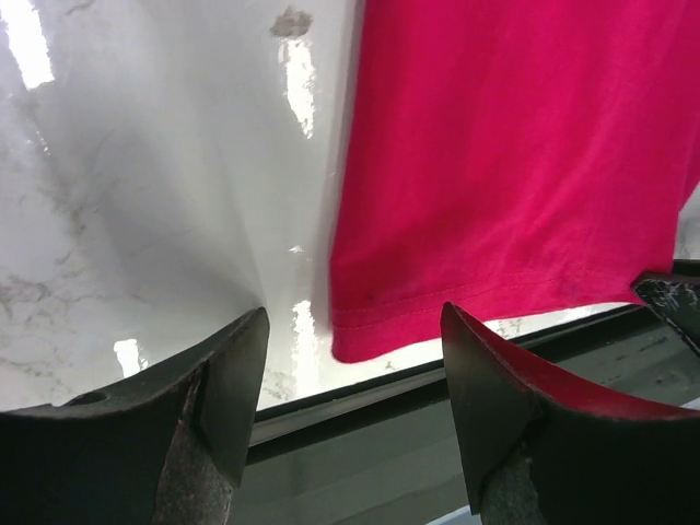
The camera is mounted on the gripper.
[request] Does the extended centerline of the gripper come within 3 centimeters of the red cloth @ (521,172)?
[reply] No
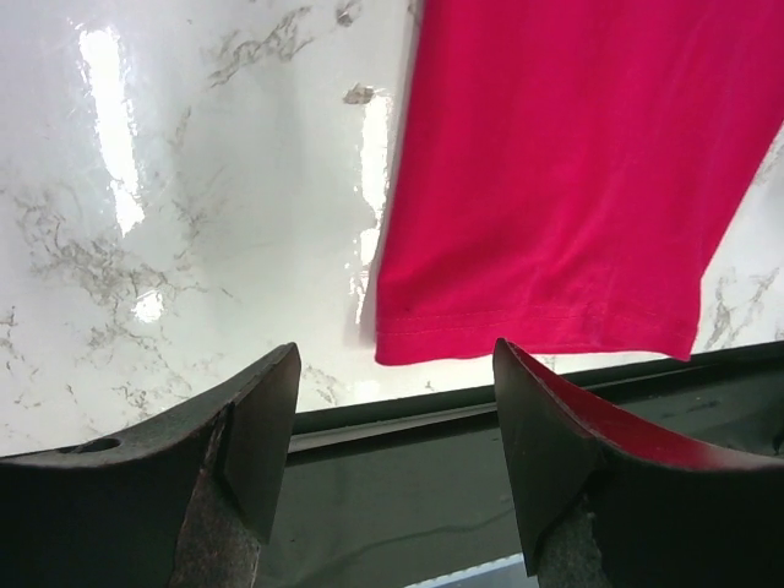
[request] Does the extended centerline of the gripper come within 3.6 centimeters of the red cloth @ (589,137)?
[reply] No
